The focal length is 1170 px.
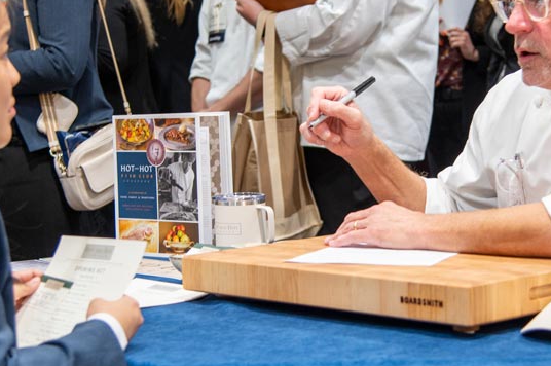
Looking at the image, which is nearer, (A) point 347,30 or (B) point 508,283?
(B) point 508,283

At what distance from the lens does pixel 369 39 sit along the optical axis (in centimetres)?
307

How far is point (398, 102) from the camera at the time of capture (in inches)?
122

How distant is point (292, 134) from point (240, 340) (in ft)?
3.97

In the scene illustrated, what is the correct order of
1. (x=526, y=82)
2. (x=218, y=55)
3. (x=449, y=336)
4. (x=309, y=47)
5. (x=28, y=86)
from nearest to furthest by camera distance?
(x=449, y=336)
(x=526, y=82)
(x=28, y=86)
(x=309, y=47)
(x=218, y=55)

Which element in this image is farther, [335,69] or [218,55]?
[218,55]

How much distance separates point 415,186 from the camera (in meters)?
2.19

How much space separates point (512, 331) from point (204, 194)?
2.77 ft

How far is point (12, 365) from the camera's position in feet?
3.83

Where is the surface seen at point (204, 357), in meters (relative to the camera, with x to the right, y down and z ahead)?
(-0.08, 0.20, 1.37)

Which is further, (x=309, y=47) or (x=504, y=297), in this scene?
(x=309, y=47)

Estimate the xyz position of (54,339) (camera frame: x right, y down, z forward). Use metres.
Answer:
(-0.25, 0.18, 1.31)

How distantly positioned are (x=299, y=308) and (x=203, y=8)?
2828 mm

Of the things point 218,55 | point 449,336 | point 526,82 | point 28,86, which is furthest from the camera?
point 218,55

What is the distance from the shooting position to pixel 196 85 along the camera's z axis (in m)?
4.31

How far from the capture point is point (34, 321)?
1530 millimetres

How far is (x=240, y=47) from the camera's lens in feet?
13.3

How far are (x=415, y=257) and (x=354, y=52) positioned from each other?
148cm

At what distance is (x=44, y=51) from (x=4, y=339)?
147cm

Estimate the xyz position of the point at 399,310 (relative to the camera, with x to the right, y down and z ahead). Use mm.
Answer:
(154, 159, 1444)

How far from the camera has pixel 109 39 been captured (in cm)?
298

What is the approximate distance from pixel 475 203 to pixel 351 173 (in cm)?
74

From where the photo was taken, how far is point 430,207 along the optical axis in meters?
2.19
